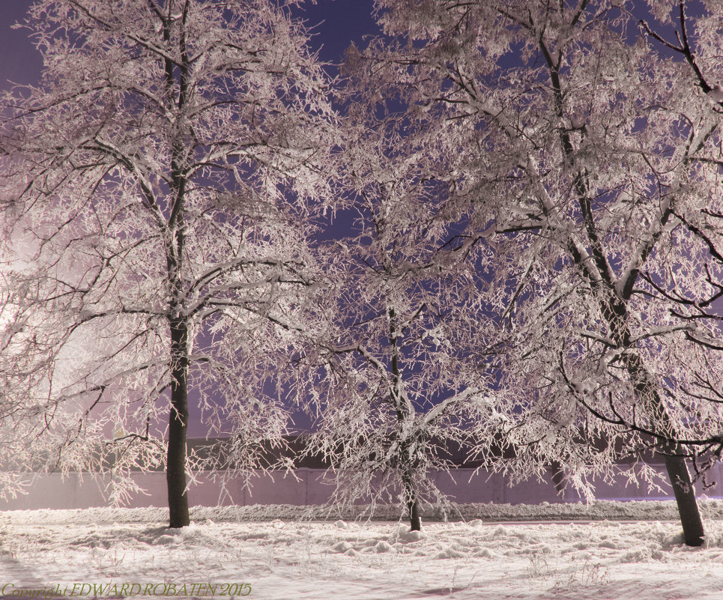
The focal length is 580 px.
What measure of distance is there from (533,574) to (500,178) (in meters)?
5.45

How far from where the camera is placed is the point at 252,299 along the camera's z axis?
11492 millimetres

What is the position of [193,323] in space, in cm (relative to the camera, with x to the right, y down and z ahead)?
(-352, 50, 1209)

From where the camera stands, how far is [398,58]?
1041cm

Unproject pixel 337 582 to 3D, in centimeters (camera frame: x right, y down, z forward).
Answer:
(-28, 327, 666)

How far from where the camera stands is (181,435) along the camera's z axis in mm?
11734

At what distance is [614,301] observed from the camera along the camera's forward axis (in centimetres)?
957

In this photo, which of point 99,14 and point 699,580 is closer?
point 699,580

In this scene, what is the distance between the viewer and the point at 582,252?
10.3 m

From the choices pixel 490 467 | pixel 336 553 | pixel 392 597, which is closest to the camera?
pixel 392 597

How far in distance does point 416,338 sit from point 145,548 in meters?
6.34

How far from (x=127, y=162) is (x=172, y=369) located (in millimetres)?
4112

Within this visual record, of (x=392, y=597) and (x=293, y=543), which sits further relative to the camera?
(x=293, y=543)

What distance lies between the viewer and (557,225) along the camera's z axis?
8.95 metres

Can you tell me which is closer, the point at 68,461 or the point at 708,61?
the point at 708,61

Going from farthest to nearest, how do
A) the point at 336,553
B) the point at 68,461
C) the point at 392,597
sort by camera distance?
the point at 68,461 > the point at 336,553 > the point at 392,597

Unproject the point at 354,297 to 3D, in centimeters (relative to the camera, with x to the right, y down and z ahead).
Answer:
(-15, -6, 1148)

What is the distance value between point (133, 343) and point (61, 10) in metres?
6.72

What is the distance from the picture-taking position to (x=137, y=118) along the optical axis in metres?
10.5

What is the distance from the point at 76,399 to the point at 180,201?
4.45 m

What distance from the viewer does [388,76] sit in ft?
34.1

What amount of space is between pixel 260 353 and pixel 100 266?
11.1 ft

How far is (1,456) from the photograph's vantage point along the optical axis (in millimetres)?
12164
